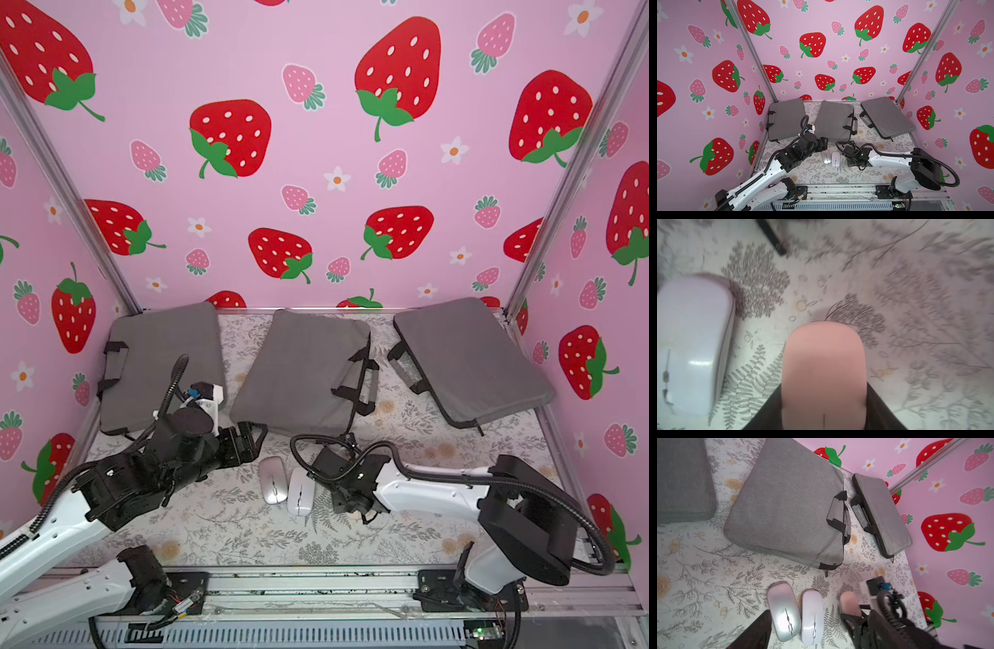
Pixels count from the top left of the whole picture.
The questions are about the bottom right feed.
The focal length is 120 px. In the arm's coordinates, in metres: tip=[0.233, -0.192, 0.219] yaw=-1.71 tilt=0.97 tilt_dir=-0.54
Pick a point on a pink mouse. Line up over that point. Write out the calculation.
Pink mouse: at (850, 603)
Going straight down, the gripper lands at: (777, 605)
Offset right in the image ≈ 0.191 m
Offset up in the image ≈ -0.001 m
Image right, in the arm's axes = (cos(yaw), sin(yaw)) = (cos(-1.71), sin(-1.71)) = (-0.139, -0.990)
Image up, in the arm's axes = (-sin(yaw), cos(yaw)) = (0.990, -0.139)
Move = offset right × image right + offset up × image up = 0.191 × (-0.139, -0.990) + (-0.001) × (0.990, -0.139) = (-0.028, -0.189) m
Target = tip + move = (0.233, -0.192) + (-0.028, -0.189) = (0.205, -0.381) m
Distance to move = √((-0.028)² + (-0.189)²) = 0.191 m
Lined up to begin with (within 0.02 m)? 0.191 ≥ 0.02, so no
